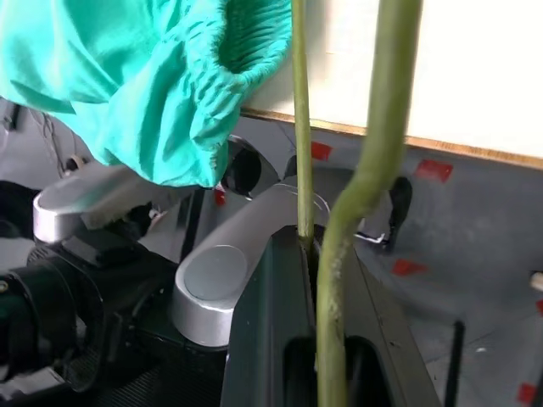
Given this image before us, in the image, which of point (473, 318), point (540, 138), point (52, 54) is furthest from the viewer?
point (473, 318)

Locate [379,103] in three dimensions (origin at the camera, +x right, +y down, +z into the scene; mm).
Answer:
(21, -19, 63)

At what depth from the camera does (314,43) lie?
0.423 ft

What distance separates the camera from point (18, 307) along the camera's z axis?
24.2 centimetres

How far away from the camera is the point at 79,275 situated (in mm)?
277

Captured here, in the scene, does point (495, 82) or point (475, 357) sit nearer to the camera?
point (495, 82)

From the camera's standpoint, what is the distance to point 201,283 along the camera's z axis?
270mm

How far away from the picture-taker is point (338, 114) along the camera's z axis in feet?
0.419

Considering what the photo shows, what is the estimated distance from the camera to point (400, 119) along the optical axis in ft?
0.212

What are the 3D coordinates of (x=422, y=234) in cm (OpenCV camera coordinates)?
(39.1, 7.9, 84.0)

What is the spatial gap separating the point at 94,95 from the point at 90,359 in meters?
0.228

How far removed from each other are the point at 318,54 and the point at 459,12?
0.048 m

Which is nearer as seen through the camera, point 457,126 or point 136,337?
point 457,126

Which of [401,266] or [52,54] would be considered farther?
[401,266]

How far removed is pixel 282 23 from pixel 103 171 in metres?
0.363

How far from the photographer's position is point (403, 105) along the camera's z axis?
65 millimetres

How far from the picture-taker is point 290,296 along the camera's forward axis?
0.216 ft

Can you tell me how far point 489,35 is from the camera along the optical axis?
10.4 cm

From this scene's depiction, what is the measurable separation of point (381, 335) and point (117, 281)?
0.269 metres

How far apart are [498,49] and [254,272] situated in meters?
0.103

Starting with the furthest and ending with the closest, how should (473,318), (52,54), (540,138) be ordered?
(473,318), (52,54), (540,138)

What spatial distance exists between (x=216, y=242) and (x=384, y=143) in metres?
0.251

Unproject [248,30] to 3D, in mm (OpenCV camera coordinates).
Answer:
(-7, -66, 127)
